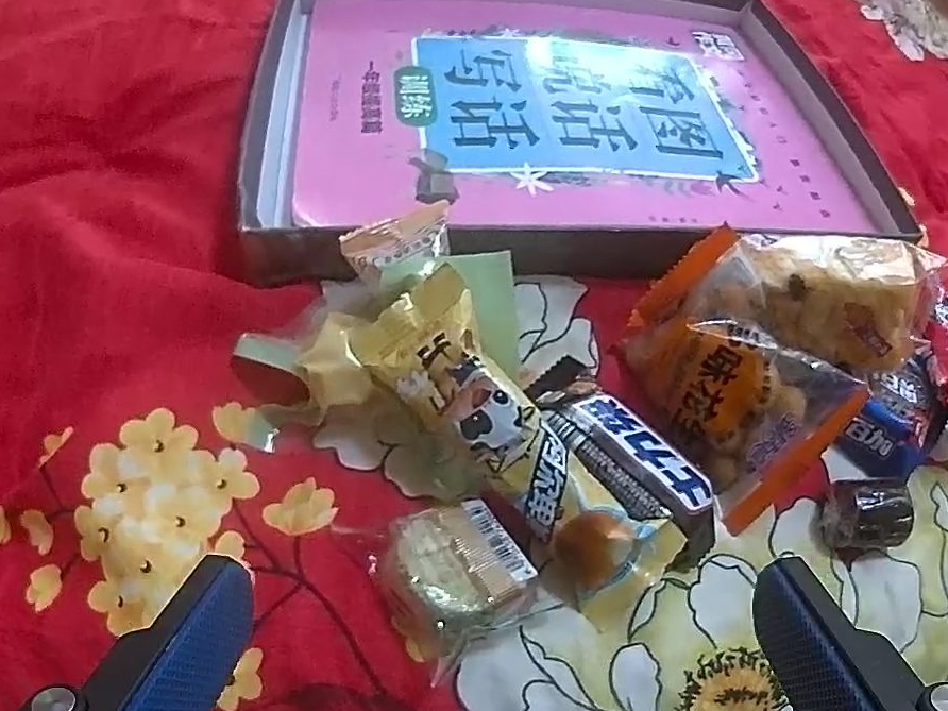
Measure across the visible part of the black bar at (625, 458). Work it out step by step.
Actual size ≈ 8.4 cm
Endpoints: (538, 381), (714, 537)
Size in the image = √((714 − 538)² + (537 − 381)²) = 235 px
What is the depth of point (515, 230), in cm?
22.7
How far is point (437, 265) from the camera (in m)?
0.204
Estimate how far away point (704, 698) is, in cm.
18.7
